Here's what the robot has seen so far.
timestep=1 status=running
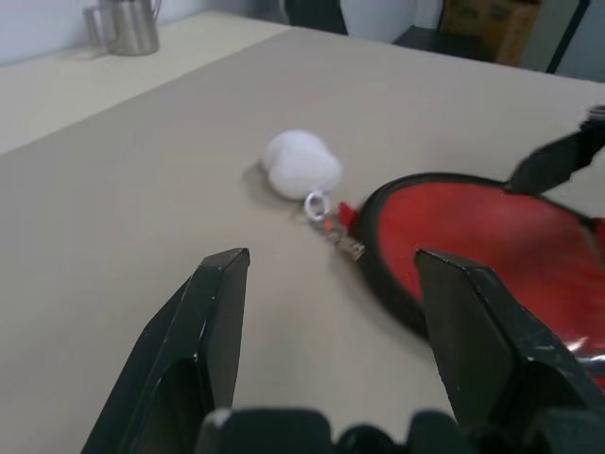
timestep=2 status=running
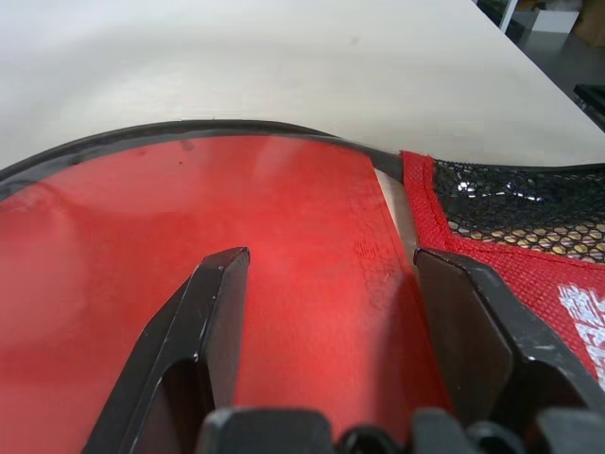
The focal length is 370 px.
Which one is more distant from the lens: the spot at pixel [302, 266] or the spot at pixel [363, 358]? The spot at pixel [302, 266].
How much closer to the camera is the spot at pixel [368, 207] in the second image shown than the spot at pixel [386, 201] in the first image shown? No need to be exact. 14cm.
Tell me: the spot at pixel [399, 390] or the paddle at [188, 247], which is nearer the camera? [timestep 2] The spot at pixel [399, 390].
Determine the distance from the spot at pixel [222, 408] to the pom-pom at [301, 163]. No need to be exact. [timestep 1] 22cm.
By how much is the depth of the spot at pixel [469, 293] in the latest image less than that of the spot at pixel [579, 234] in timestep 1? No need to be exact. 19cm.
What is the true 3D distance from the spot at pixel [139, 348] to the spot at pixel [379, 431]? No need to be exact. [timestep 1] 4cm.
